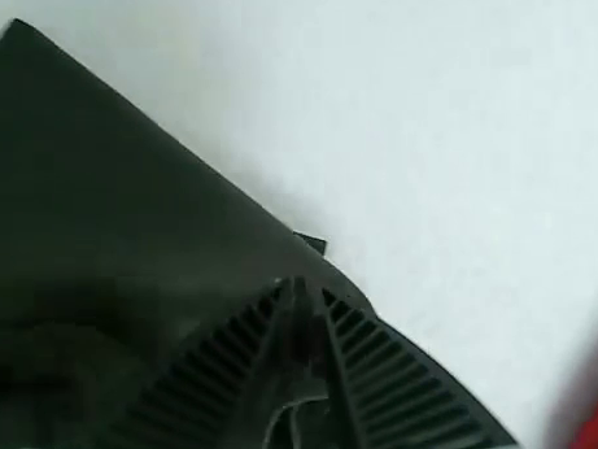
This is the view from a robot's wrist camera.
| measured depth of the point at (448, 164) (cm) | 21.0 |
| the point at (513, 95) camera distance (cm) | 21.1 |
| the black shirt at pixel (53, 201) z-depth (cm) | 19.7 |
| the point at (296, 204) range from camera (cm) | 20.7 |
| the point at (353, 332)/the point at (33, 75) closer to camera | point at (353, 332) |
| 3D dist the point at (448, 164) to the black shirt at pixel (53, 201) (cm) | 13.5 |
